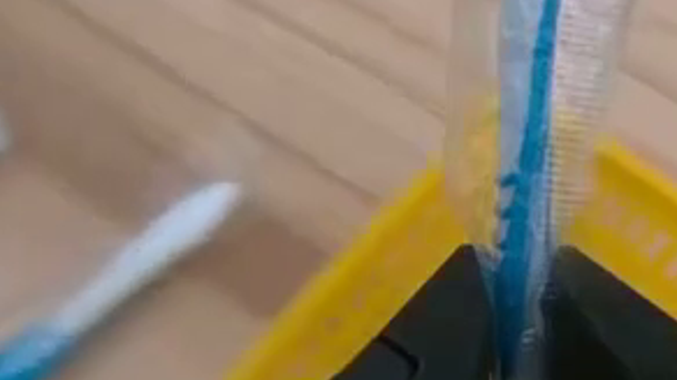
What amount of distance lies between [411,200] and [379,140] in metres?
0.07

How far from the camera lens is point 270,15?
0.896 feet

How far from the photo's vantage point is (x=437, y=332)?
7.7cm

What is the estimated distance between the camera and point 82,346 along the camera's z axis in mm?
224

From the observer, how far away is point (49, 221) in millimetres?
241

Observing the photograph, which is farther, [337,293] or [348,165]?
[348,165]

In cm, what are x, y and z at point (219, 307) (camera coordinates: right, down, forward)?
(-3.3, 3.3, 22.8)

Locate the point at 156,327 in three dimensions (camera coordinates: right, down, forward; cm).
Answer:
(-5.0, 3.9, 22.6)

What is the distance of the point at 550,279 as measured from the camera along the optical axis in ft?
0.30

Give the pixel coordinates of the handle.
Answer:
(513, 262)

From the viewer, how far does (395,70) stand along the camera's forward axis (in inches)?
10.32

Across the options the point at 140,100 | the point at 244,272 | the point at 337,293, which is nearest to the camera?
the point at 337,293

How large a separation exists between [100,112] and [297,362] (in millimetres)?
129

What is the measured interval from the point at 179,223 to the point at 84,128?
0.05 m

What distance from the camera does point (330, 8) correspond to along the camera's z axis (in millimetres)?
274

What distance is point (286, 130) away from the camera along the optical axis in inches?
9.93

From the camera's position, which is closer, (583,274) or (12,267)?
(583,274)

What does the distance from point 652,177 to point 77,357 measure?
0.16m
